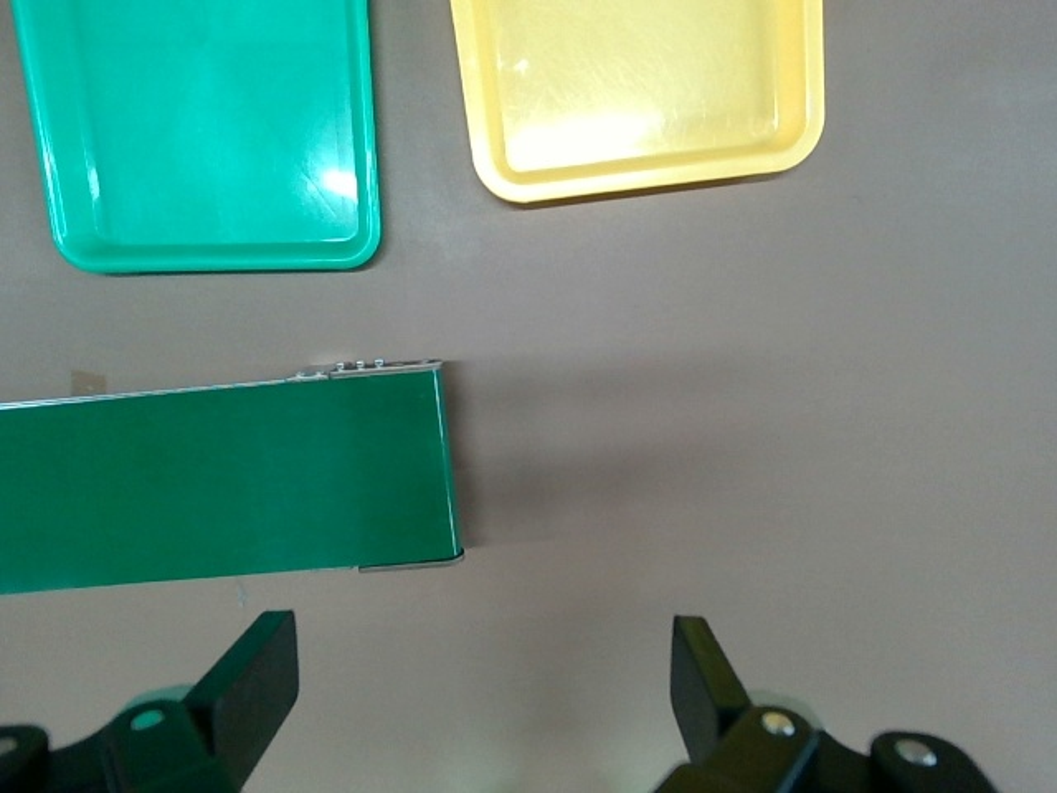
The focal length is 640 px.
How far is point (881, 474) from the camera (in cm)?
55.8
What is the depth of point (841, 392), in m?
0.54
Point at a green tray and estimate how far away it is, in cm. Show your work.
Pixel: (200, 134)
Edge pixels: (35, 137), (375, 132)
Size in pixels = √((375 − 35)² + (137 − 132)²) = 340 px
Real size ≈ 25.4 cm
Depth = focal length × real size ÷ size in pixels = 640 × 25.4 ÷ 340 = 47.8 cm
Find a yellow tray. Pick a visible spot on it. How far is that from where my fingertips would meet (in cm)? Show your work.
Where the fingertips would meet: pixel (490, 631), depth ≈ 16.4 cm
Yellow tray: pixel (644, 85), depth ≈ 49.1 cm
Forward = object depth − fingertip depth = 49.1 − 16.4 = 32.7 cm
Right of the fingertips ≈ 9.8 cm
Down from the fingertips ≈ -30.3 cm
Straight-line distance = √(forward² + right² + down²) = √(32.7² + 9.8² + (-30.3)²) = 45.6 cm
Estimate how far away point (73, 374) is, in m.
0.54
